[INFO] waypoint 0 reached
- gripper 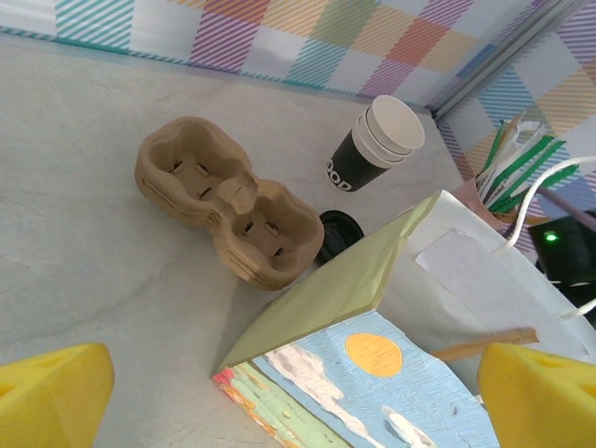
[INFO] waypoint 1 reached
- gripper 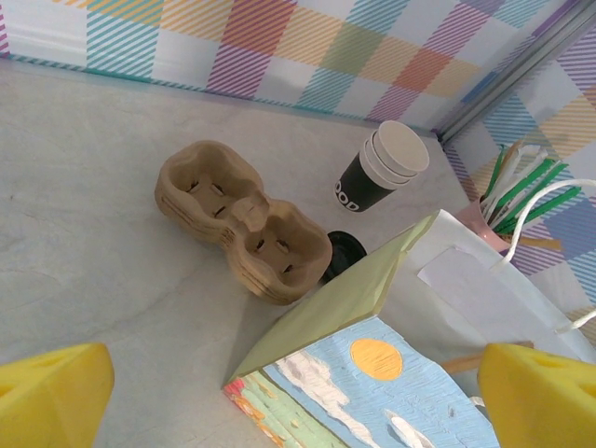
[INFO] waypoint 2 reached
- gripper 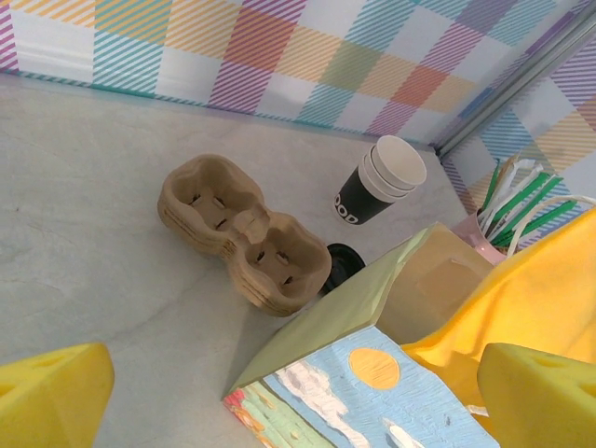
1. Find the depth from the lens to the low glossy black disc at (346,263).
54.8 centimeters
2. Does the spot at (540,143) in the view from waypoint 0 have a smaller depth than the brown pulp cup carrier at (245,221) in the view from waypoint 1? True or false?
false
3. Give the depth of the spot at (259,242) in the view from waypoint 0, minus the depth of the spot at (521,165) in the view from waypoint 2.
-13.1 centimeters
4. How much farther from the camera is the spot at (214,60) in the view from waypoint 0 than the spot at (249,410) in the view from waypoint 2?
22.9 centimeters
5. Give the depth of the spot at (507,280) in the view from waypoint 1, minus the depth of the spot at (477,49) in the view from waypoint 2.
-41.5 centimeters
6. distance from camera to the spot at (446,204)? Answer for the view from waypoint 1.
74.5 centimeters
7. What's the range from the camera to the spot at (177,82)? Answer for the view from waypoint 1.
58.6 centimeters
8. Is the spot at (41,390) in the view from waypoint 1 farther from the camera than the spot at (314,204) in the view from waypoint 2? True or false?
false
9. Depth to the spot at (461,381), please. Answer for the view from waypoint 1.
31.3 centimeters
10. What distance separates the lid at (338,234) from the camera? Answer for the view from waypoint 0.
52.3 centimeters
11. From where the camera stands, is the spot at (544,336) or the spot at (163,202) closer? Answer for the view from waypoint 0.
the spot at (544,336)
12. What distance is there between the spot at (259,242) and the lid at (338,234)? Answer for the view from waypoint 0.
14.4 centimeters
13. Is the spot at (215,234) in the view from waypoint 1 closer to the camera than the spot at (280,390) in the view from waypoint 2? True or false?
false
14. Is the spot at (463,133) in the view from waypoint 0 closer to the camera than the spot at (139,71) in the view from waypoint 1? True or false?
false
